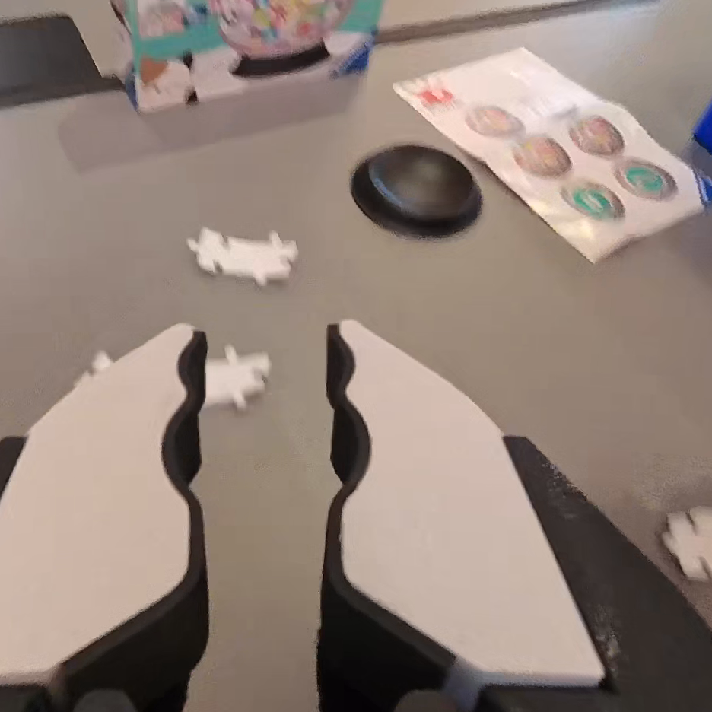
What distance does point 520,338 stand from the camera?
0.37 meters

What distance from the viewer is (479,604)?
7.0cm

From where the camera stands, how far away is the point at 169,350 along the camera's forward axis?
0.11 meters

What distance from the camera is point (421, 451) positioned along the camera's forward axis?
0.304 ft

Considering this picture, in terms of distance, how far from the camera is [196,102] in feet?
1.45

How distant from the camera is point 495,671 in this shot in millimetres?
64

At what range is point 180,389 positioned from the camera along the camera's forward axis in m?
0.10

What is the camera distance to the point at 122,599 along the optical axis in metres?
0.07

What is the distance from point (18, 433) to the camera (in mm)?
271

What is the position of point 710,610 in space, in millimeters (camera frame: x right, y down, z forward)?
(154, 115, 296)
